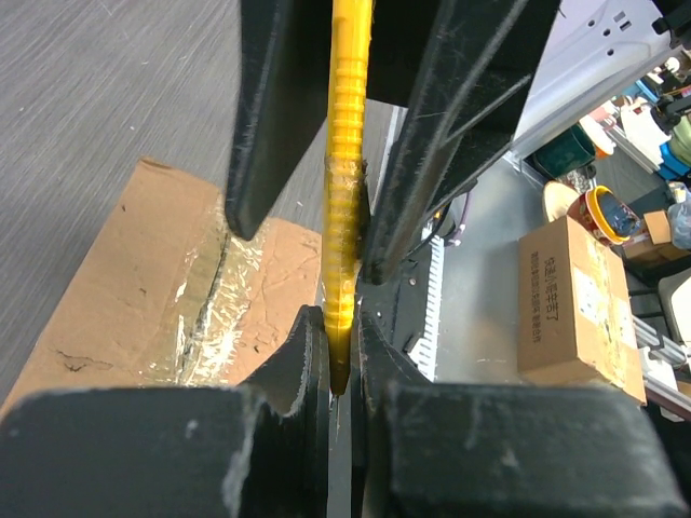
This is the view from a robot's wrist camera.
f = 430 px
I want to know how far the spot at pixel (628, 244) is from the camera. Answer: 323.0 cm
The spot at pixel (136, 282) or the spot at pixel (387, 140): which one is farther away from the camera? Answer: the spot at pixel (387, 140)
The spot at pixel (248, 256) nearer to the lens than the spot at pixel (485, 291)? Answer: yep
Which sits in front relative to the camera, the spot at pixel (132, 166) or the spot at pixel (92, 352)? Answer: the spot at pixel (92, 352)
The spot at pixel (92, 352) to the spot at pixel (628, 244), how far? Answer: 378.5 cm
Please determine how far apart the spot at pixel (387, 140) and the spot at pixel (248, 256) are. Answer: 39.9 cm
